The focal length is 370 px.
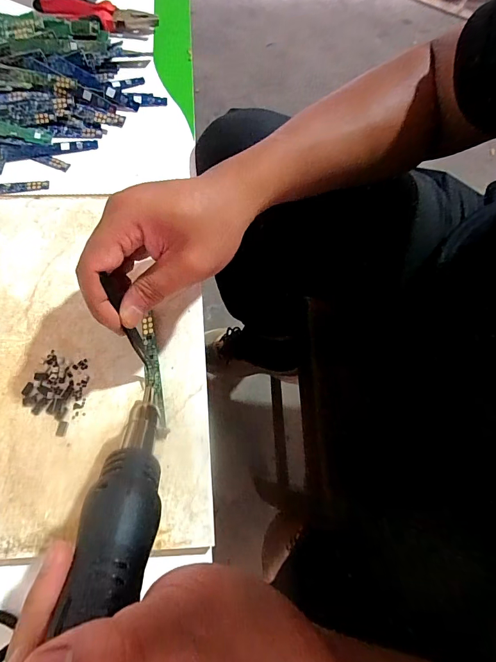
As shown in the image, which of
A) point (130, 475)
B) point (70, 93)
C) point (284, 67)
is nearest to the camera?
point (130, 475)

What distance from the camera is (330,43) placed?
147.0 cm

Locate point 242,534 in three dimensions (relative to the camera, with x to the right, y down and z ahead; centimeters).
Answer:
(-2.6, 45.7, 90.6)

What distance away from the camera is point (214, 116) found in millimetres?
1267

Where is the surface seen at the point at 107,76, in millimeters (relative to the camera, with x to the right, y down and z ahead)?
(-165, -298, 389)

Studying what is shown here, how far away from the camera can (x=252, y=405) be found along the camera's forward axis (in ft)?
3.291

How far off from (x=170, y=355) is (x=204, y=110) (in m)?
1.243

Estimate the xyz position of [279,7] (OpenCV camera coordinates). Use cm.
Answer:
(12.3, -136.8, 148.4)

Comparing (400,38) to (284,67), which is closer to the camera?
(284,67)

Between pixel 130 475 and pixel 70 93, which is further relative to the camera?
pixel 70 93

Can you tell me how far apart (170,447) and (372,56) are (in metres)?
1.747

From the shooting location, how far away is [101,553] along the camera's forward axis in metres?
0.163

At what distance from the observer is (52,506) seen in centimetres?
25.9

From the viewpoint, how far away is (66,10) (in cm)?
40.8

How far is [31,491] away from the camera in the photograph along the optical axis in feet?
0.851

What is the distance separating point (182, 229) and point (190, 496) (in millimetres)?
189

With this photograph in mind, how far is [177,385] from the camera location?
301 millimetres

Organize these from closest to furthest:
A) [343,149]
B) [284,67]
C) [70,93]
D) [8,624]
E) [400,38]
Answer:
[8,624] < [343,149] < [70,93] < [284,67] < [400,38]

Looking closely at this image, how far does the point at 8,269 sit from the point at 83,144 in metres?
0.162

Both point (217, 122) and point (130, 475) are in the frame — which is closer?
point (130, 475)

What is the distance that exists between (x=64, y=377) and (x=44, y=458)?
0.060 m

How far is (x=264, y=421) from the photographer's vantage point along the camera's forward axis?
99.9 centimetres

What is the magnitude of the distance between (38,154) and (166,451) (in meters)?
0.323
